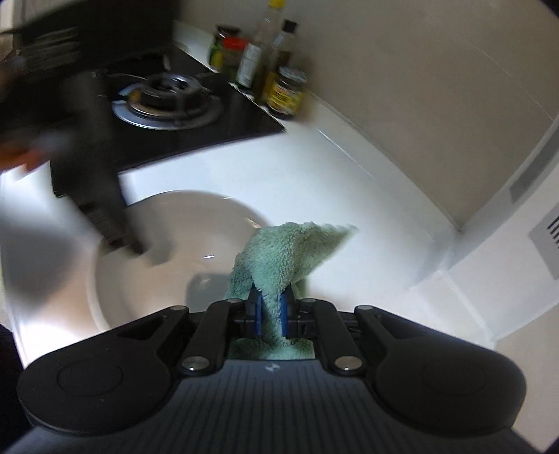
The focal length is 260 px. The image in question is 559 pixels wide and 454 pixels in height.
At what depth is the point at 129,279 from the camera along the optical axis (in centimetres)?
22.2

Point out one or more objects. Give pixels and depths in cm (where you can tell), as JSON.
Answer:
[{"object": "burner", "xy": [168, 101], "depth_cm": 37.6}, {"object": "bowl", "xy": [168, 244], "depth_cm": 25.0}, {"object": "tiled wall", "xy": [419, 87], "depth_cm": 34.2}, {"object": "green fluffy cloth", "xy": [290, 251]}]

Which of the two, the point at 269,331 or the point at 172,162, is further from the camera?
the point at 172,162

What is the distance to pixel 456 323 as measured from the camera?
0.284m

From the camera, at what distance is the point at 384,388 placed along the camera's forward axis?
44 millimetres

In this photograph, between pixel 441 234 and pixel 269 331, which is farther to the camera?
pixel 441 234

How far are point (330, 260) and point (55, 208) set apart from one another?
0.363 metres

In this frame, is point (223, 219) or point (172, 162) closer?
point (223, 219)

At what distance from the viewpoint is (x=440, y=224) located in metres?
0.399

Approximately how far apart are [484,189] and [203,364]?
0.460m

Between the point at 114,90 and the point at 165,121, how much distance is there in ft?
0.535

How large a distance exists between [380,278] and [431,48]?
1.256 feet

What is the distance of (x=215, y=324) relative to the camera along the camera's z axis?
2.97 inches

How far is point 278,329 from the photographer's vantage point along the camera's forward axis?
110 millimetres

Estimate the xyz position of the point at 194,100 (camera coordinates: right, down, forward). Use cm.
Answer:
(-13.7, -22.1, 41.0)

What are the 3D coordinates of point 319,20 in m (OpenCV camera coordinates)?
(0.098, -0.427, 0.413)

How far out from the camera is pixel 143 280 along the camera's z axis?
0.233 metres

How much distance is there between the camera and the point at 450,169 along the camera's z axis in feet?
1.176
